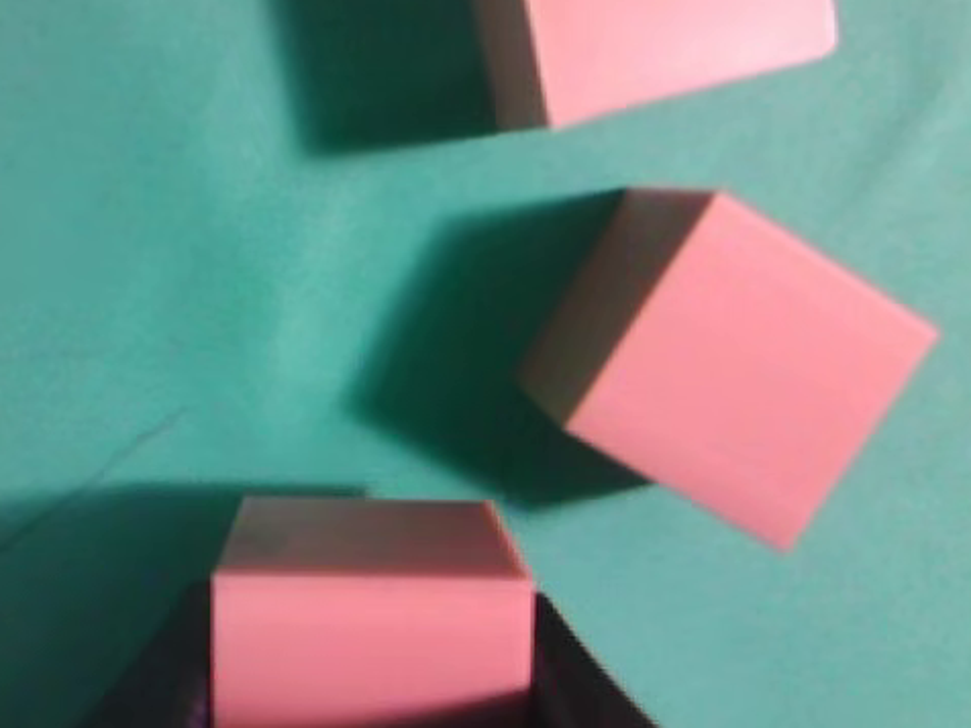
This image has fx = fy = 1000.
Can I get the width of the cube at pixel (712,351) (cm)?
4
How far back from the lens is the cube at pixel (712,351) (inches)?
4
